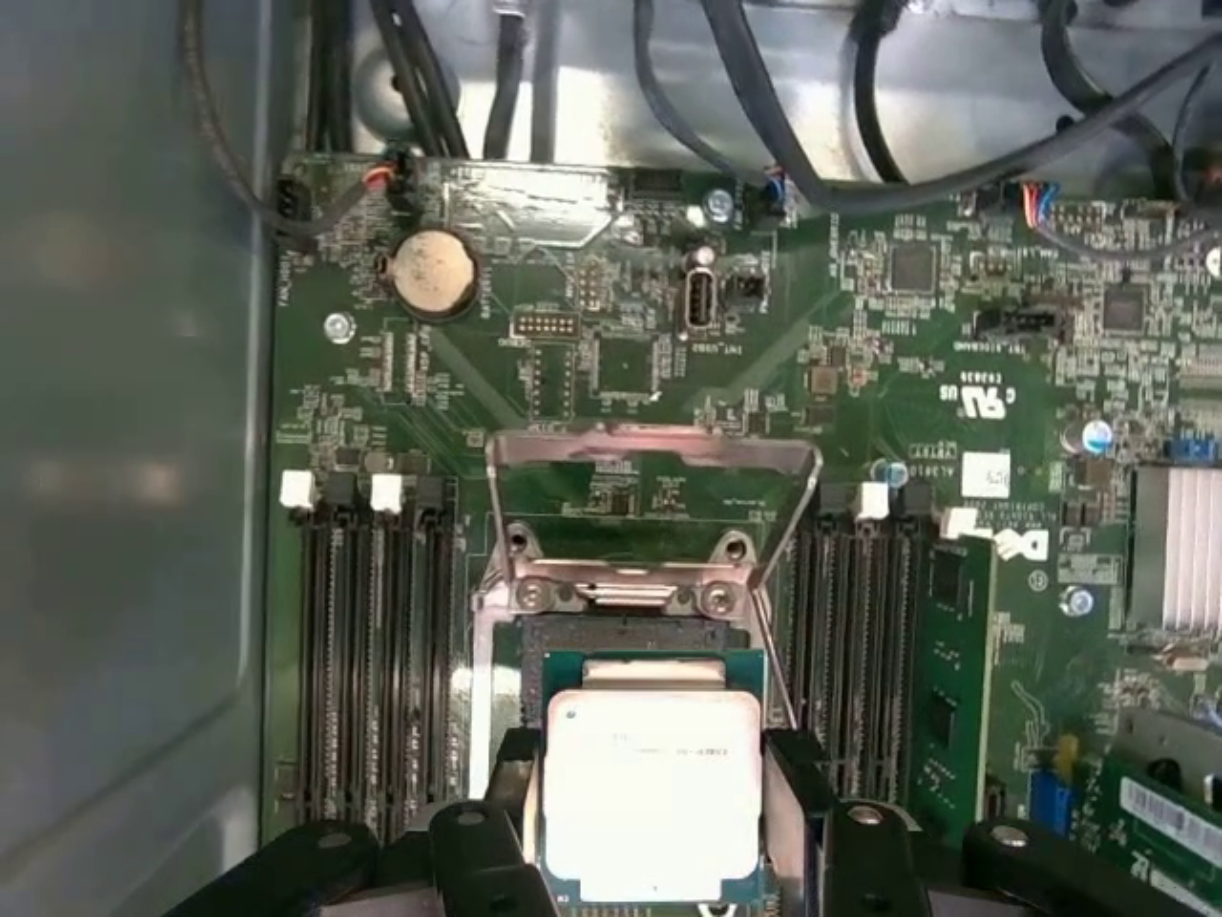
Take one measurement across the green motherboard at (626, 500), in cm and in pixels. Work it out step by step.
Physical size ≈ 21.8 cm
Edge pixels: (285, 499), (1133, 503)
Size in pixels = sqrt((1133 - 285)^2 + (503 - 499)^2) = 848 px
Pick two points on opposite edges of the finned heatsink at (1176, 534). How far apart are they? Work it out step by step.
Physical size ≈ 4.2 cm
Edge pixels: (1176, 469), (1176, 631)
Size in pixels = 631 - 469 = 162 px
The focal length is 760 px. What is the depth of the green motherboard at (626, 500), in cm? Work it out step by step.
Depth = focal length * physical size / size in pixels = 760 * 21.8 / 848 = 19.5 cm
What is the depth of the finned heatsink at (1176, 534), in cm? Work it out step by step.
Depth = focal length * physical size / size in pixels = 760 * 4.2 / 162 = 19.7 cm
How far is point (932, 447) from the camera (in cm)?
20.0
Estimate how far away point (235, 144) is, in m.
0.171
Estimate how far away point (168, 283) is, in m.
0.146
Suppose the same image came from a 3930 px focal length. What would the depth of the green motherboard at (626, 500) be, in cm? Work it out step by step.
Depth = focal length * physical size / size in pixels = 3930 * 21.8 / 848 = 101.0 cm
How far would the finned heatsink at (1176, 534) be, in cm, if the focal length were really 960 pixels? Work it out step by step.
Depth = focal length * physical size / size in pixels = 960 * 4.2 / 162 = 24.9 cm
